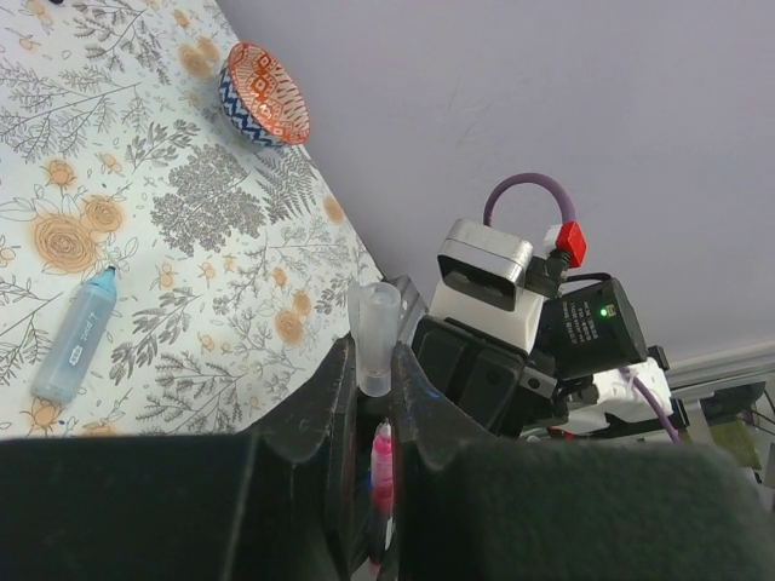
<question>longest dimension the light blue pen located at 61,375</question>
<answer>About 102 mm.</answer>
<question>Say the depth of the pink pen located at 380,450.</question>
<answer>Its depth is about 171 mm.</answer>
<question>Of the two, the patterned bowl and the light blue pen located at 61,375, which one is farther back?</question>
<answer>The patterned bowl is further.</answer>
